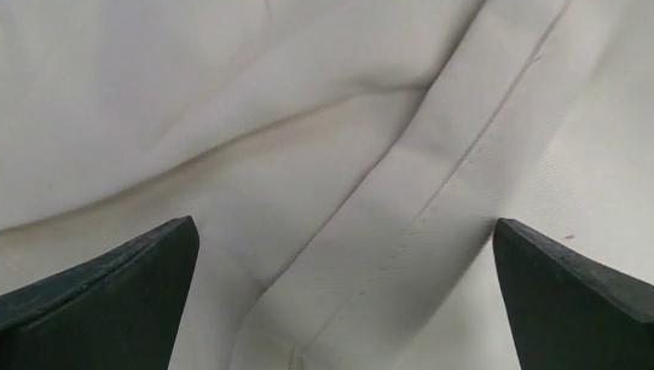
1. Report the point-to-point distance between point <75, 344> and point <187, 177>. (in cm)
9.7
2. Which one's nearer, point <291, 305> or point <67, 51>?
point <291, 305>
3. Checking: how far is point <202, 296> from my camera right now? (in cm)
17.5
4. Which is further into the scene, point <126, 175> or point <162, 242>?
point <126, 175>
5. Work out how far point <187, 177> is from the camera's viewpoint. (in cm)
18.2
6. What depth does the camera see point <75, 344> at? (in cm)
8.9
